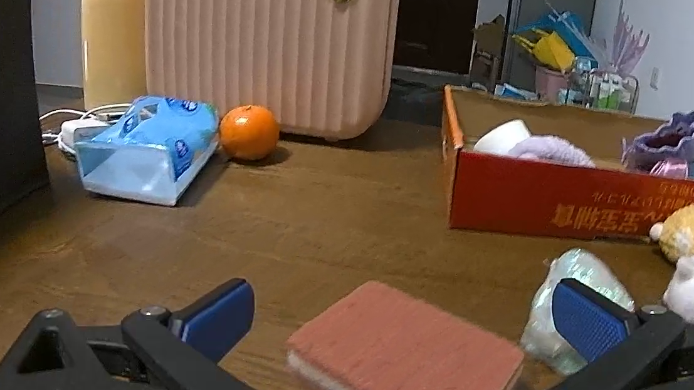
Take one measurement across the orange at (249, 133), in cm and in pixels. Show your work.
Physical size: about 5.9 cm
Endpoints: (249, 104), (249, 161)
Apparent size = 161 - 104 = 57 px
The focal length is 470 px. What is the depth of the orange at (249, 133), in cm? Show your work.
Depth = focal length * physical size / apparent size = 470 * 5.9 / 57 = 48.6 cm
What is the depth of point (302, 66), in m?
0.50
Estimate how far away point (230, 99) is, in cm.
52.1
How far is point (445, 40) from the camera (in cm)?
475.6
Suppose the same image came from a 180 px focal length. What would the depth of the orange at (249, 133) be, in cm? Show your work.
Depth = focal length * physical size / apparent size = 180 * 5.9 / 57 = 18.6 cm
